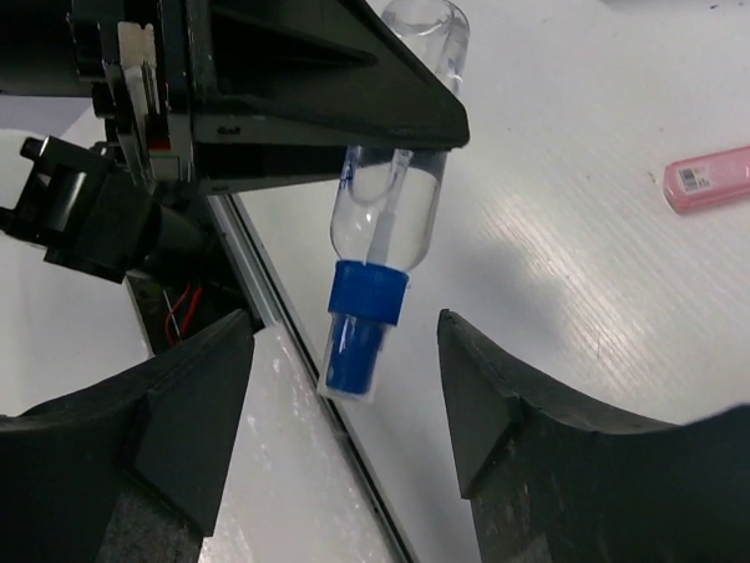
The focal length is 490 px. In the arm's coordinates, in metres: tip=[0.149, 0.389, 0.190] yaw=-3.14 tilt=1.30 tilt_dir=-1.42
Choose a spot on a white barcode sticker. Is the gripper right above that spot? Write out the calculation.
White barcode sticker: at (695, 179)
Going straight down, the gripper lands at: (343, 323)
Gap right in the picture ≈ 0.125 m
Gap up in the picture ≈ 0.102 m
Picture right, in the arm's axes = (cos(yaw), sin(yaw)) = (cos(-3.14), sin(-3.14)) = (-1.000, -0.002)
Picture up, in the arm's axes = (-sin(yaw), cos(yaw)) = (0.002, -1.000)
Move = gap right × picture right + gap up × picture up = 0.125 × (-1.000, -0.002) + 0.102 × (0.002, -1.000) = (-0.125, -0.102) m
New position = tip + move = (0.149, 0.389) + (-0.125, -0.102) = (0.024, 0.287) m
Length of the move = √((-0.125)² + (-0.102)²) = 0.161 m
Lined up (within 0.02 m)? 0.161 ≥ 0.02, so no
